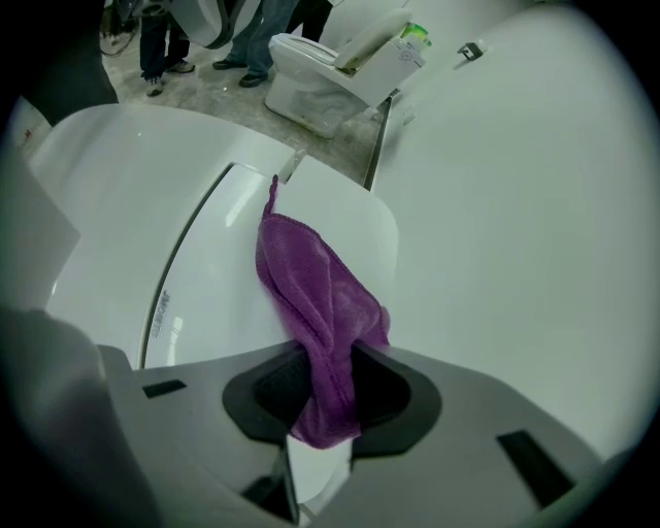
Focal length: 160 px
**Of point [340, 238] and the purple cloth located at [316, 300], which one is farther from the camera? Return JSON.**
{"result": "point [340, 238]"}

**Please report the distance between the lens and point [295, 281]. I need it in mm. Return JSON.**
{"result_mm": 107}

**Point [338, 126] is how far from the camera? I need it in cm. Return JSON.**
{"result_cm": 80.4}

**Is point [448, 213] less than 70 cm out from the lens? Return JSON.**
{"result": true}

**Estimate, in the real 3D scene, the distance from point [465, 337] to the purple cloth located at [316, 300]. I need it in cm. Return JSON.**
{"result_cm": 30.2}

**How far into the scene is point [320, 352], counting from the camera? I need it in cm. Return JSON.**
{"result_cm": 9.1}

